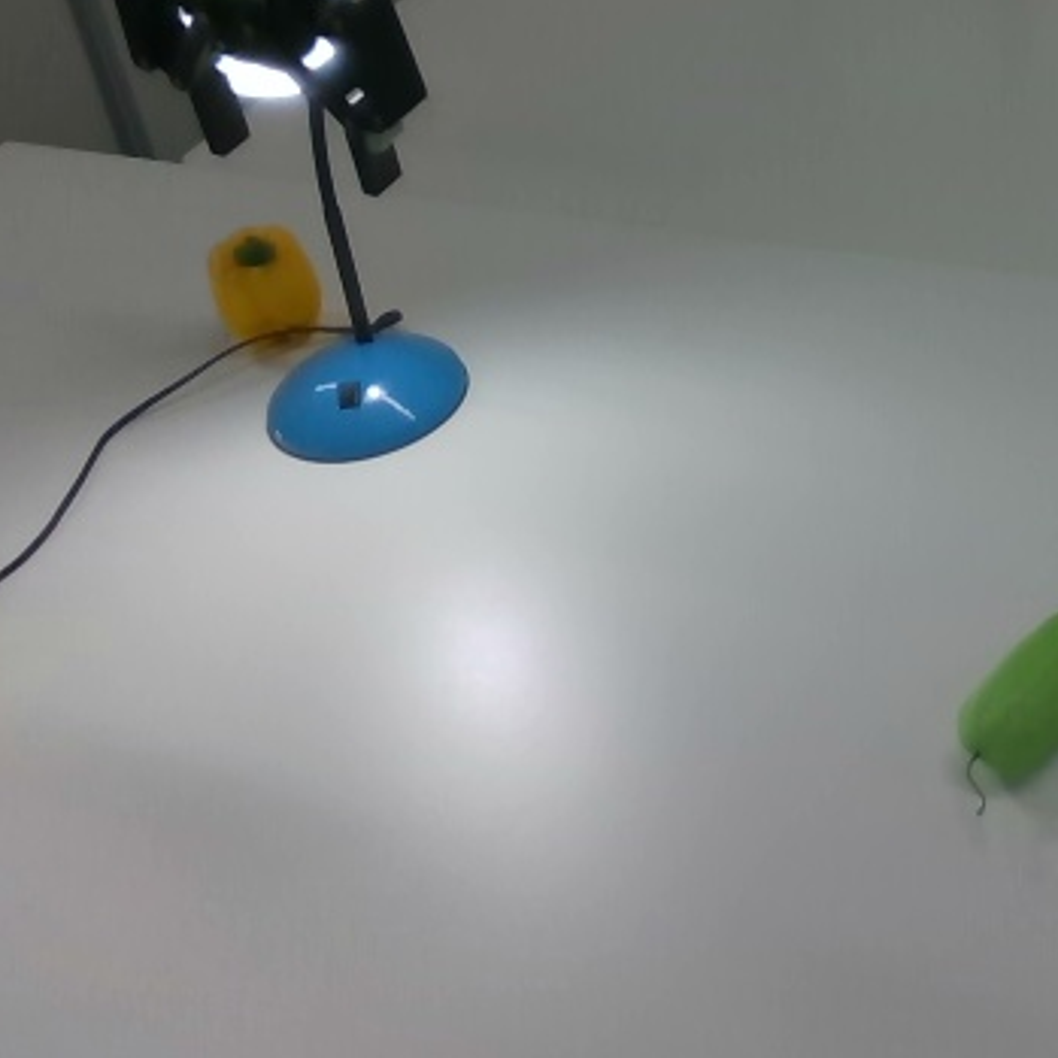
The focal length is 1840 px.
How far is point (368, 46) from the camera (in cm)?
79.0
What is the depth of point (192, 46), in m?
0.832
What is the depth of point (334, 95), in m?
0.814
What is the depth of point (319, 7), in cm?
79.3
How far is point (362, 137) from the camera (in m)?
0.832
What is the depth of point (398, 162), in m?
0.848
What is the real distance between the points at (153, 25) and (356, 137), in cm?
11.5
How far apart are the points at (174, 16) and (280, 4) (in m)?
0.096
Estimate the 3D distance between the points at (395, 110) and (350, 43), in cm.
3.8
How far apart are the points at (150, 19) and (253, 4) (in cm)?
7.5
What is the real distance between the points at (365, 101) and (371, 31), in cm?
3.3
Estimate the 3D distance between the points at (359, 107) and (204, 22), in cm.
7.6
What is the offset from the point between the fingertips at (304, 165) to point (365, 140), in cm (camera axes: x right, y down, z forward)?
3.9, -0.7, -4.5
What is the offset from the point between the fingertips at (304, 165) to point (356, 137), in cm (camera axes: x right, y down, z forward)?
3.6, -0.8, -4.9
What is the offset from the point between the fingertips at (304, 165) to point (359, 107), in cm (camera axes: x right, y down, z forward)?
4.0, -2.0, -5.8
